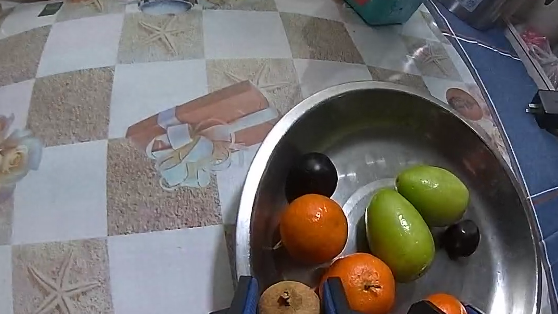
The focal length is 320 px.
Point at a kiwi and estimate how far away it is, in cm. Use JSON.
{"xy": [290, 305], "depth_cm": 10.5}
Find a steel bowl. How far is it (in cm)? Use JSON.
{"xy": [374, 129], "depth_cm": 21.7}
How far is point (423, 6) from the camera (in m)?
0.34
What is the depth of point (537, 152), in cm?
30.1
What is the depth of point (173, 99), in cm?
19.4
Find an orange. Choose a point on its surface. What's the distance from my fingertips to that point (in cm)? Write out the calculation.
Where the fingertips would meet: at (285, 284), depth ≈ 13.1 cm
Orange: at (313, 223), depth ≈ 15.7 cm
Ahead = object depth - fingertip depth = 15.7 - 13.1 = 2.6 cm
Right of the fingertips ≈ 1.4 cm
Down from the fingertips ≈ -2.4 cm
Total distance = √(ahead² + right² + down²) = √(2.6² + 1.4² + (-2.4)²) = 3.8 cm
